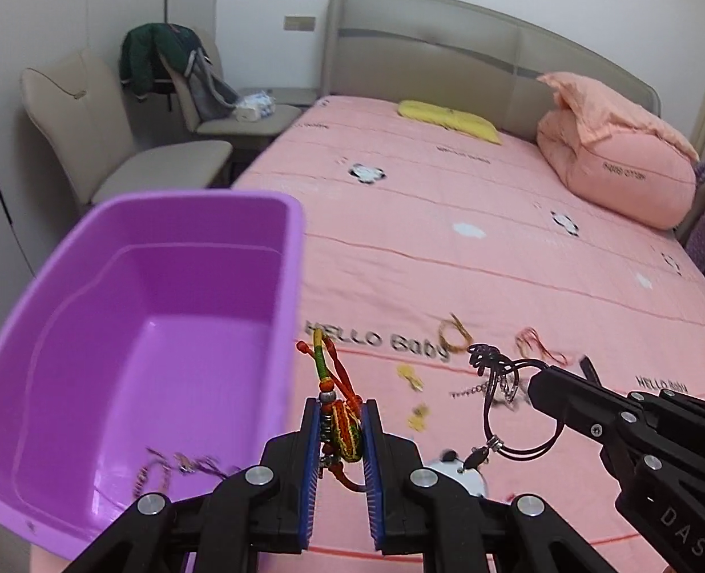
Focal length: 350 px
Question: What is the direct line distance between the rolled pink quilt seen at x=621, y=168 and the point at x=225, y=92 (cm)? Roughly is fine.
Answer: 151 cm

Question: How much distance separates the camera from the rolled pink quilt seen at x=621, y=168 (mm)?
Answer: 928 mm

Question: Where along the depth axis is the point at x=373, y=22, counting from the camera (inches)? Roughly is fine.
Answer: 53 in

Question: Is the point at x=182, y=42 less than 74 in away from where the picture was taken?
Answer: yes

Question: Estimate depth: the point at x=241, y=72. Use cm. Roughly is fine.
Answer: 171 cm

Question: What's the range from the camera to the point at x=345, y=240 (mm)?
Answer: 636 mm

